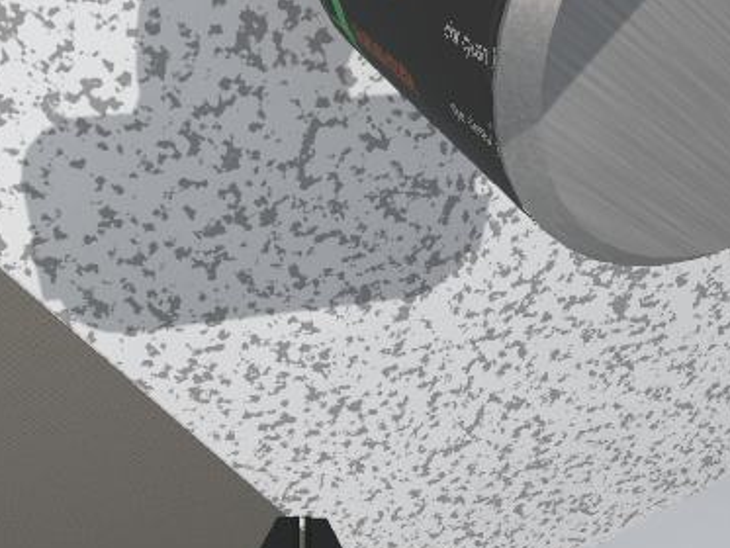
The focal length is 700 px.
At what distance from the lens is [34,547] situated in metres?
1.152

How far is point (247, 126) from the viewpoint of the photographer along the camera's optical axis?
0.196 metres

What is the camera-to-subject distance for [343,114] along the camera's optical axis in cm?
20.3

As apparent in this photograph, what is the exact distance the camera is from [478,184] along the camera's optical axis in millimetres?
230

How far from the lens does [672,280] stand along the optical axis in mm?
283

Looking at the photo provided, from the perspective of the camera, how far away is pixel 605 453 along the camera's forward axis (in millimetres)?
335

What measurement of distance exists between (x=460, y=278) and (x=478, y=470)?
109 millimetres

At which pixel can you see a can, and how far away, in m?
[638,28], 0.090 m

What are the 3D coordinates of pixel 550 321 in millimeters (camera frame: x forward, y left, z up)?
(275, -71, -19)

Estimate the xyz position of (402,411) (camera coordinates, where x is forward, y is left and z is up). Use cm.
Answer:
(27.8, -1.5, -5.5)

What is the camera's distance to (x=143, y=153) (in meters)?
0.190

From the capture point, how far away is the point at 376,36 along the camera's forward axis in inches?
5.41

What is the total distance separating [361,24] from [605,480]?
0.280 meters
